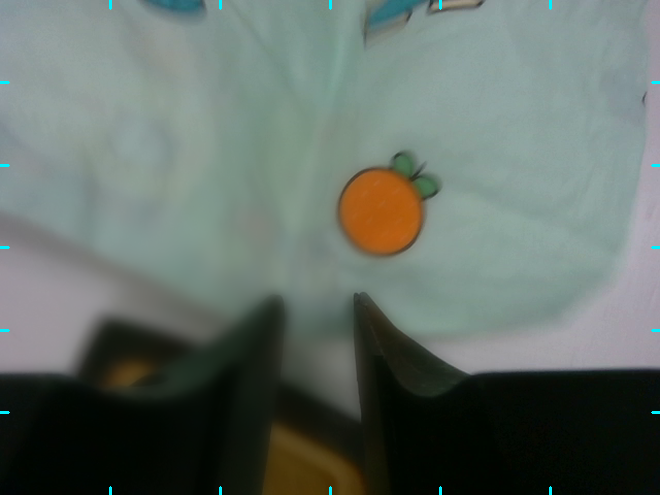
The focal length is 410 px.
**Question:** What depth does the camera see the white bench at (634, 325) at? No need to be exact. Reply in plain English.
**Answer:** The camera is 8 in from the white bench at (634, 325).

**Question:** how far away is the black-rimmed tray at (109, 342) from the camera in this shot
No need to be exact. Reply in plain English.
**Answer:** 8 in or so.

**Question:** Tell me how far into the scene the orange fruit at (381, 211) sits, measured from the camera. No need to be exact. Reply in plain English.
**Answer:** About 8 in.

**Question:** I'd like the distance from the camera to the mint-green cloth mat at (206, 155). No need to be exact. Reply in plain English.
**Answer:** 9 in.

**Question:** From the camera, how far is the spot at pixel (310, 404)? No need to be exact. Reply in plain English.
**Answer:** 8 in or so.

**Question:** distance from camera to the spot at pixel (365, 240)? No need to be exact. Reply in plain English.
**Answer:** The camera is 8 in from the spot at pixel (365, 240).

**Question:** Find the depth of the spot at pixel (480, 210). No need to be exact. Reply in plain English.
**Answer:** About 8 in from the camera.

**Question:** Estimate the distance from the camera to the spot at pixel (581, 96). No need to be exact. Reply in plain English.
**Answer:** The depth is 8 in.

